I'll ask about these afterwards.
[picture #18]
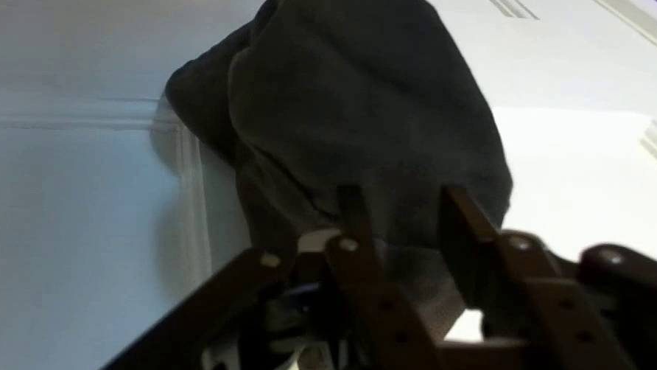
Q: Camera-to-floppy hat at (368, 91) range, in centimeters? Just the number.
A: 20.6
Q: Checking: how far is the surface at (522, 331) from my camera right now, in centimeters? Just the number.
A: 10.6
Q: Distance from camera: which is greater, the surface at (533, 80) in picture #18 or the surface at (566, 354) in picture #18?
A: surface at (533, 80) in picture #18
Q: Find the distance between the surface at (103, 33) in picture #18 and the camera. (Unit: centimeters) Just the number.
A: 39.3
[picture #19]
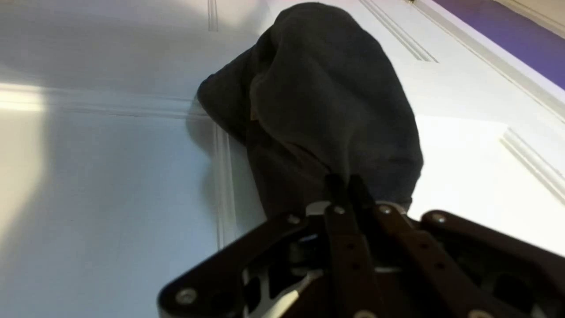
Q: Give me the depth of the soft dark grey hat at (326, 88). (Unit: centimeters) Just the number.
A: 18.9
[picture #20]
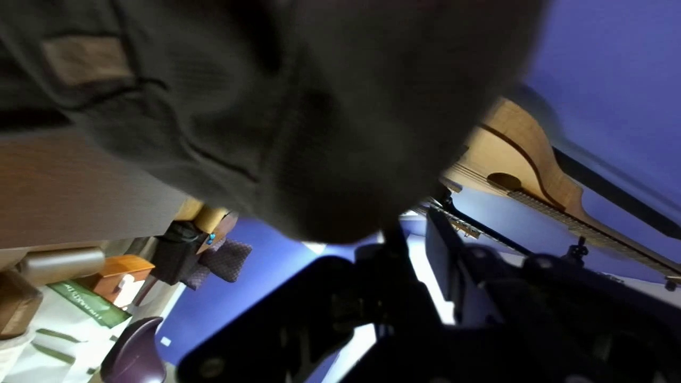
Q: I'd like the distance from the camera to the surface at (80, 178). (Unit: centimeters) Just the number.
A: 20.8
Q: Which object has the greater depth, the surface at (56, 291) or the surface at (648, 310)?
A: surface at (56, 291)
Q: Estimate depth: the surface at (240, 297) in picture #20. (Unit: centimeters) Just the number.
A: 475.0
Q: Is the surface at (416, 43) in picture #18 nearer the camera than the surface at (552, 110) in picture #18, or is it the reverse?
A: surface at (416, 43) in picture #18
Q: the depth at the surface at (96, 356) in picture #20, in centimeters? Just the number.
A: 200.7
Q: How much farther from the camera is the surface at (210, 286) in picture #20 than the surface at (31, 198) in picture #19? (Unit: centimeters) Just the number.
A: 455.9
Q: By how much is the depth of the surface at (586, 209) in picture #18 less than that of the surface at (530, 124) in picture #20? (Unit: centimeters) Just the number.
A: 16.1
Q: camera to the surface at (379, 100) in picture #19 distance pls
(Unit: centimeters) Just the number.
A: 19.2
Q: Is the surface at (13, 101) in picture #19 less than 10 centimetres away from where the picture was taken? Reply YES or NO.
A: NO
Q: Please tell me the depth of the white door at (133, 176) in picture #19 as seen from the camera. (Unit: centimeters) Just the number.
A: 26.5
